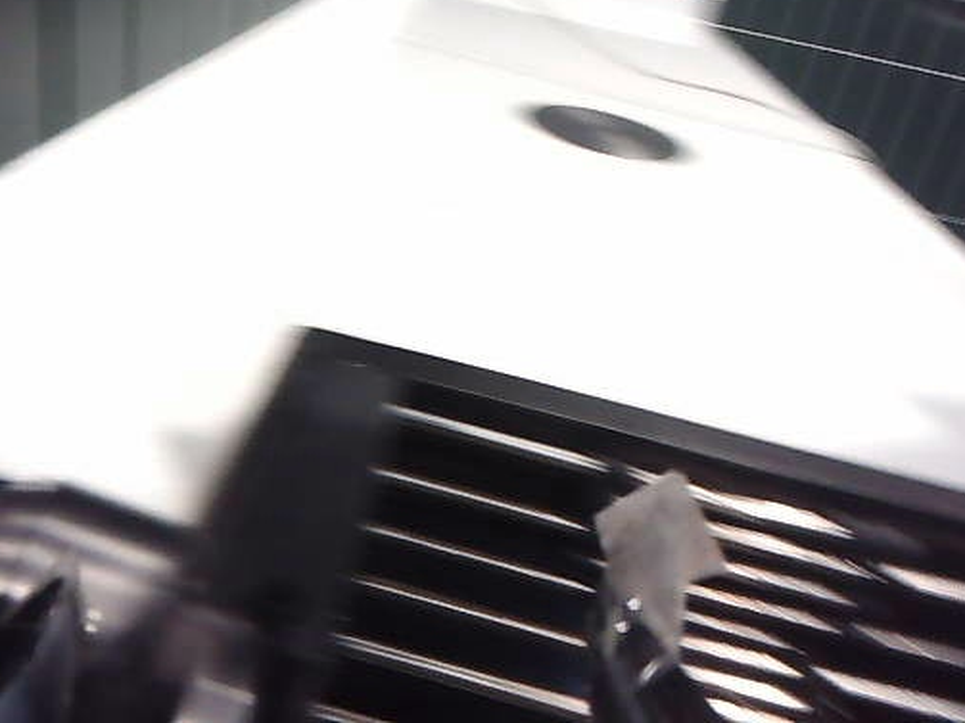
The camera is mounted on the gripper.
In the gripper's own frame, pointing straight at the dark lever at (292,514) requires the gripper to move down.
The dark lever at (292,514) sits 11 inches from the camera.
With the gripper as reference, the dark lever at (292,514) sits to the left.
